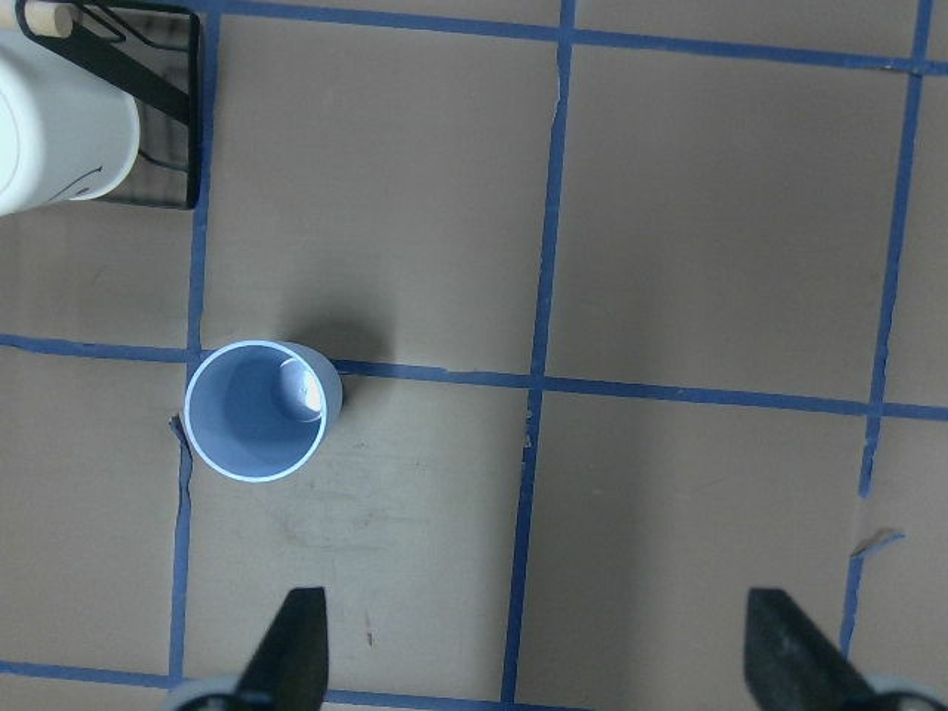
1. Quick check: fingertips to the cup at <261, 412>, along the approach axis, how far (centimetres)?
about 30.7 cm
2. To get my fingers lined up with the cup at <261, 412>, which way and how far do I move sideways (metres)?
left by 0.162 m
